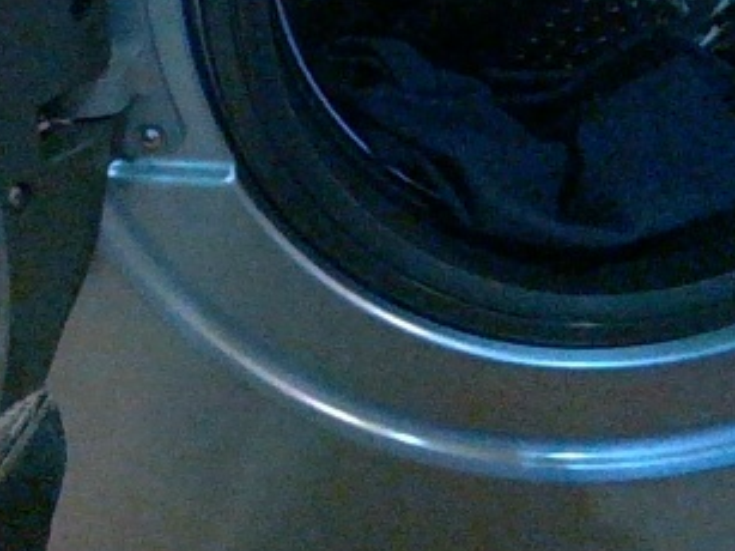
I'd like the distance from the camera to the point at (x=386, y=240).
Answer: Estimated at 461 mm.
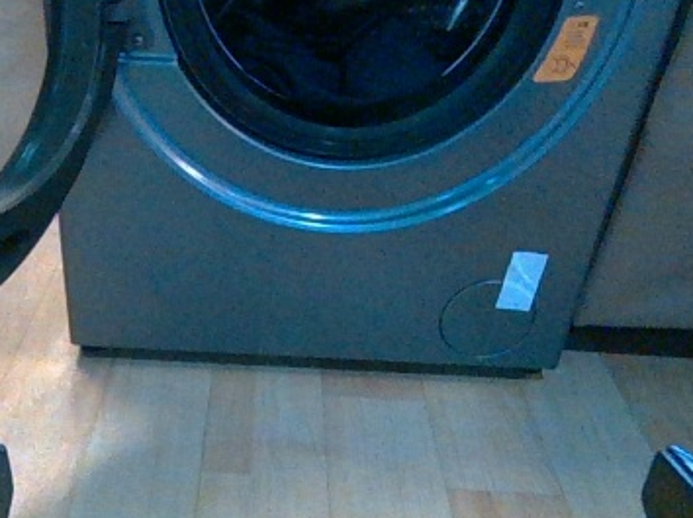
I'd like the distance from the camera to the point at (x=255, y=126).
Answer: Estimated at 854 mm.
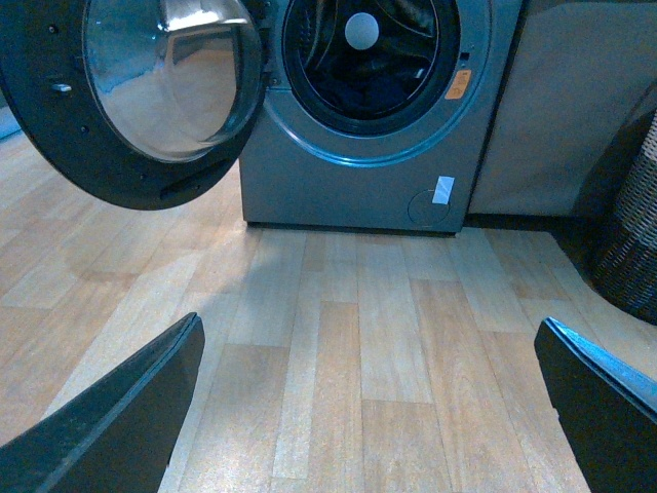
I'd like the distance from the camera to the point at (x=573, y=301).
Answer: Estimated at 989 mm.
